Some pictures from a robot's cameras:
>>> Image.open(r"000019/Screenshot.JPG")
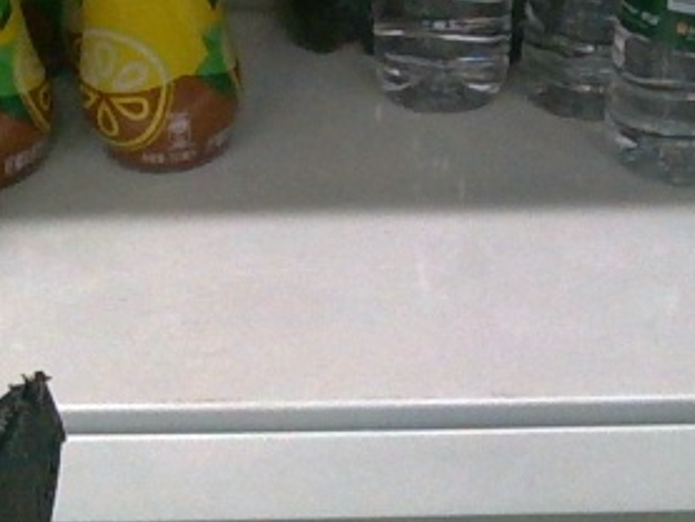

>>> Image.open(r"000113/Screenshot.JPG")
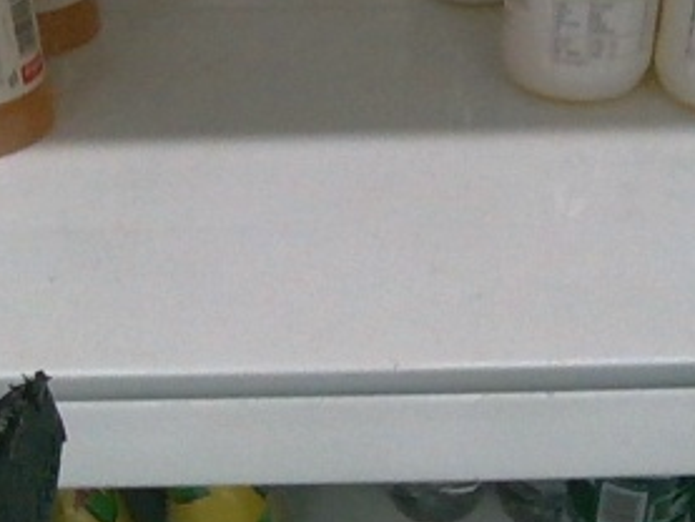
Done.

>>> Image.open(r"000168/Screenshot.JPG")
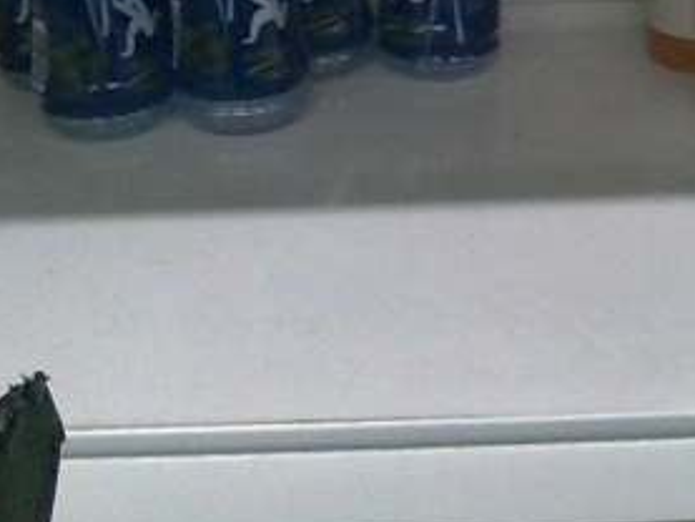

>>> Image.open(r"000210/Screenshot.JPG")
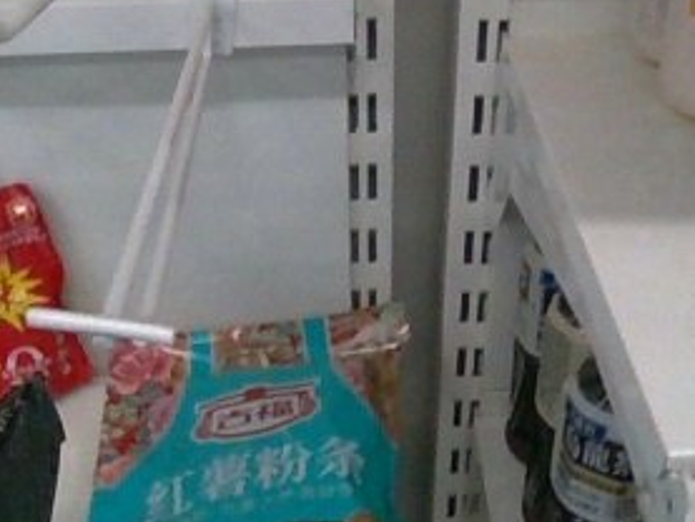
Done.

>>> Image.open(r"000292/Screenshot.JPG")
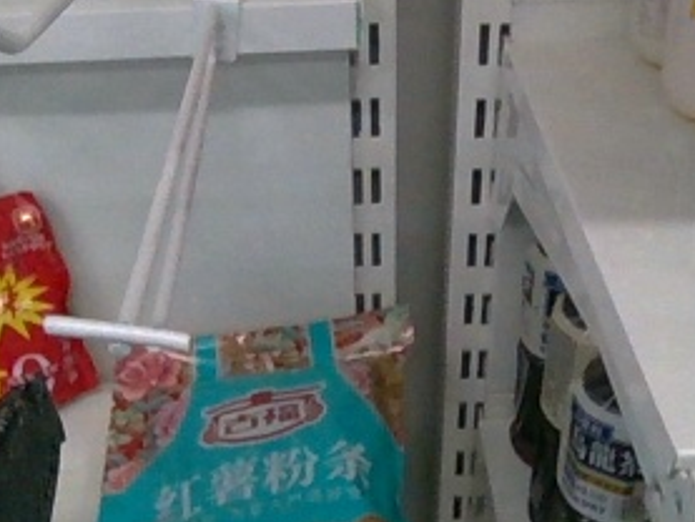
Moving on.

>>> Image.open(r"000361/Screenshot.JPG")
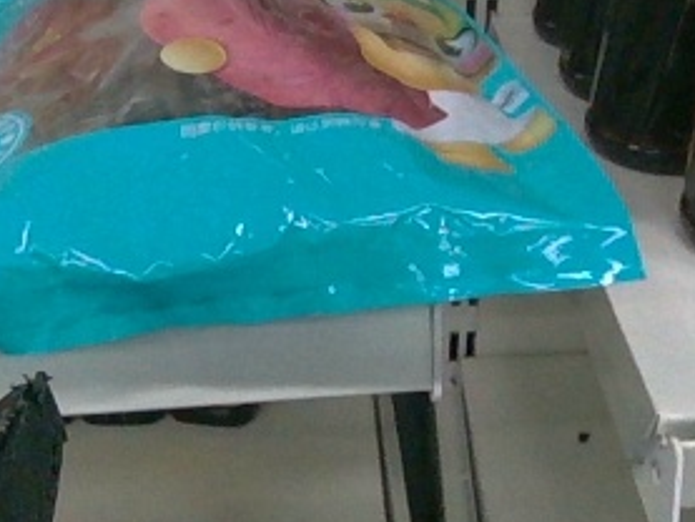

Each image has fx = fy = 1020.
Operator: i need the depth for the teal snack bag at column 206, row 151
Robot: Its depth is about 255 mm.
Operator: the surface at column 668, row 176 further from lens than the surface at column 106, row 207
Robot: yes
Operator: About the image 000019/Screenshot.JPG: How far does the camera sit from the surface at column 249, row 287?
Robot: 357 mm or so.
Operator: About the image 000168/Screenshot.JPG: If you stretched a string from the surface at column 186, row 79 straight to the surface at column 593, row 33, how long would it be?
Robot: It comes to 244 mm.
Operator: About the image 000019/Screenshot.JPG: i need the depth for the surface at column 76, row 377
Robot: Roughly 319 mm from the viewpoint.
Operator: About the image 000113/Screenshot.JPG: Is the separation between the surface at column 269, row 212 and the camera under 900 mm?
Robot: yes
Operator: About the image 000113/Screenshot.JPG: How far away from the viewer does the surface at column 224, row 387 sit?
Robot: Roughly 302 mm.
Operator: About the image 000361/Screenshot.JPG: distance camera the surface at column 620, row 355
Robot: The camera is 330 mm from the surface at column 620, row 355.
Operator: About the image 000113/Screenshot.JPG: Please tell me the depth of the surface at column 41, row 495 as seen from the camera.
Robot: About 98 mm.
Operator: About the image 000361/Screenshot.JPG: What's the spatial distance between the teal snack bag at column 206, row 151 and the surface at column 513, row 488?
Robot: Estimated: 429 mm.
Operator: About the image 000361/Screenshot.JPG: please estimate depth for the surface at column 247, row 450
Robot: It's roughly 673 mm from the lens.
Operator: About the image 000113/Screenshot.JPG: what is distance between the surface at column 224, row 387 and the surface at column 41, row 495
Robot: Looks like 204 mm.
